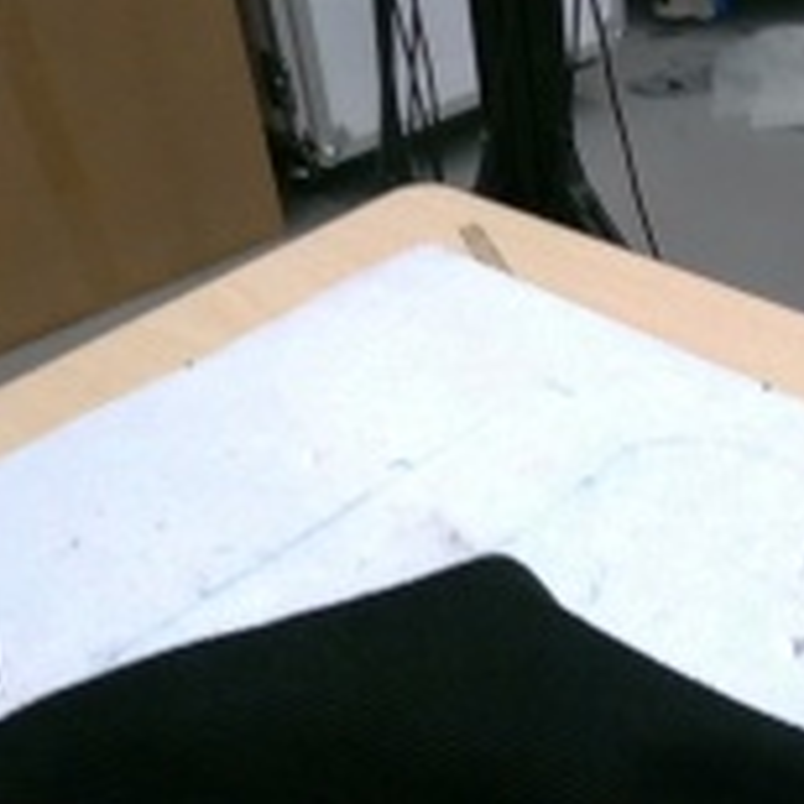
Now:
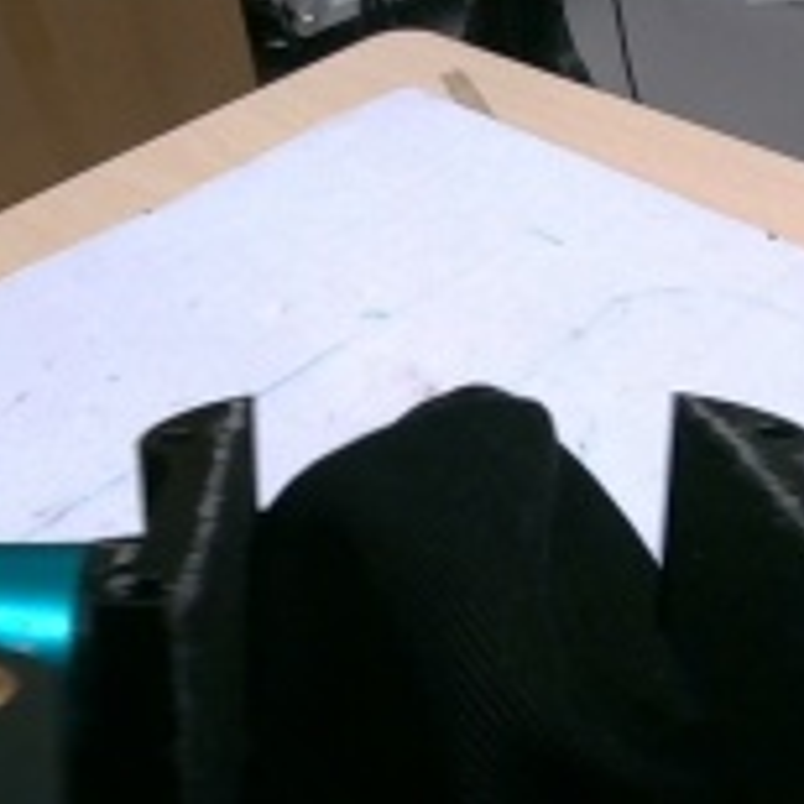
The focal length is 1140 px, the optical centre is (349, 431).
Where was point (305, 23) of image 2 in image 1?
[327, 155]
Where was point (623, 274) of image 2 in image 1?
[630, 423]
